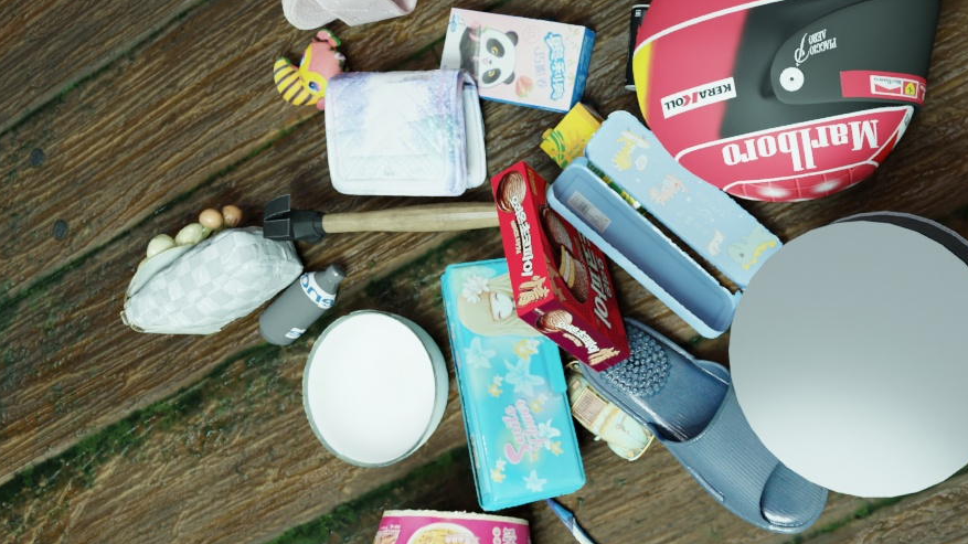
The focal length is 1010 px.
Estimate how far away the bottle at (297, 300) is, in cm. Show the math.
Endpoints: (264, 339), (342, 266)
Physical span ≈ 11.3 cm
Apparent span = sqrt((342 - 264)^2 + (339 - 266)^2) = 107 px
Depth = focal length * physical span / apparent span = 1010 * 11.3 / 107 = 106.7 cm
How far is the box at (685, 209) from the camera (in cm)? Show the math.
Endpoints: (546, 145), (736, 307)
Physical span ≈ 22.9 cm
Apparent span = sqrt((736 - 546)^2 + (307 - 145)^2) = 250 px
Depth = focal length * physical span / apparent span = 1010 * 22.9 / 250 = 92.5 cm
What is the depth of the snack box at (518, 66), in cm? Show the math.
Endpoints: (443, 46), (587, 72)
Physical span ≈ 14.9 cm
Apparent span = sqrt((587 - 443)^2 + (72 - 46)^2) = 146 px
Depth = focal length * physical span / apparent span = 1010 * 14.9 / 146 = 103.1 cm
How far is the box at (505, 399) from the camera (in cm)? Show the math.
Endpoints: (485, 259), (534, 502)
Physical span ≈ 24.0 cm
Apparent span = sqrt((534 - 485)^2 + (502 - 259)^2) = 248 px
Depth = focal length * physical span / apparent span = 1010 * 24.0 / 248 = 97.7 cm
